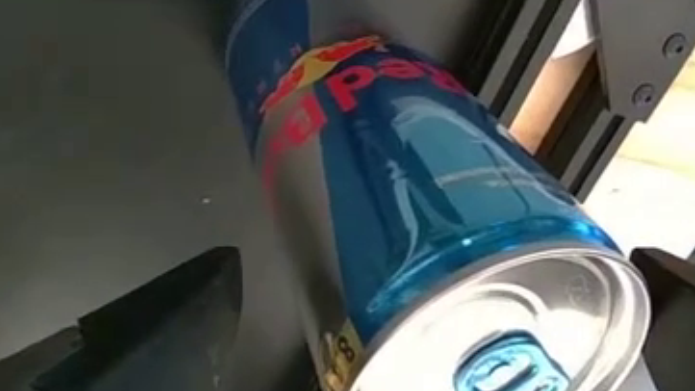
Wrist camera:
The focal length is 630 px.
Of the pair the spot at pixel (120,87) and the spot at pixel (235,185), the one farther out is the spot at pixel (235,185).
The distance from the camera to the spot at pixel (245,99) is 0.153 m.
Relative to the camera, the spot at pixel (561,79) sits at a depth of 0.225 m.
